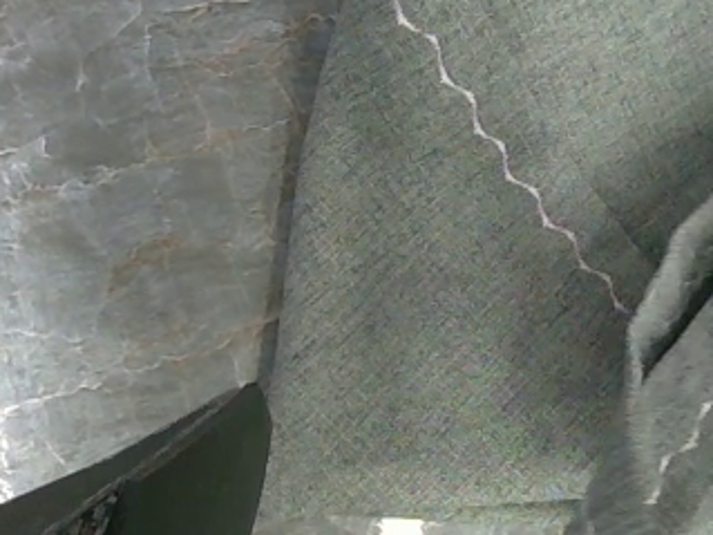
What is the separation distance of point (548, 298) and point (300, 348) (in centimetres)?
9.5

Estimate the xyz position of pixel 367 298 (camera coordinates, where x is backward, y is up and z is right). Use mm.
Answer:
(-294, -10, 5)

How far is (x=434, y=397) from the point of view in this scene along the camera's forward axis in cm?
31.1

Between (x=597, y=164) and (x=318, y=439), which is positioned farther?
(x=597, y=164)

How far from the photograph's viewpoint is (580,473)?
0.33m

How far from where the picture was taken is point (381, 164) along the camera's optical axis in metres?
0.29

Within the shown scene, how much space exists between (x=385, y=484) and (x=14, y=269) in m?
0.14

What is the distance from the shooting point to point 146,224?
282 mm

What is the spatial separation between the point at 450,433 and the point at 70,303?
0.13 meters

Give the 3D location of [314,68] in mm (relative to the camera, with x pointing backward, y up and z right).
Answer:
(-291, 64, -13)

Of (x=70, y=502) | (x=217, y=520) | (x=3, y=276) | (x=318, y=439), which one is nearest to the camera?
(x=70, y=502)

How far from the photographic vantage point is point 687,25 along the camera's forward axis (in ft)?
1.06

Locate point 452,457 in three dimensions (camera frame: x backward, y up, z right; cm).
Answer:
(-31.5, -6.9, 3.5)

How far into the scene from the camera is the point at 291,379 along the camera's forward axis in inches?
11.41

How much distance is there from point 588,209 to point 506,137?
0.05m

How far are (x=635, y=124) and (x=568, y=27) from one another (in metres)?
0.04

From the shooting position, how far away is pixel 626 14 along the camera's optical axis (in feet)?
1.04

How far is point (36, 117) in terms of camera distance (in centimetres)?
27.1

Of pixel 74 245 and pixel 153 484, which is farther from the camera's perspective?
pixel 74 245

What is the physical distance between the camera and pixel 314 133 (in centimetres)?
28.0

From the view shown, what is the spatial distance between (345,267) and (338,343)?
0.084ft

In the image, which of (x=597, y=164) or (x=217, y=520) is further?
(x=597, y=164)

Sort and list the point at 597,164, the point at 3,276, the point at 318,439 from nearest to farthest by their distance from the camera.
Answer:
the point at 3,276 < the point at 318,439 < the point at 597,164
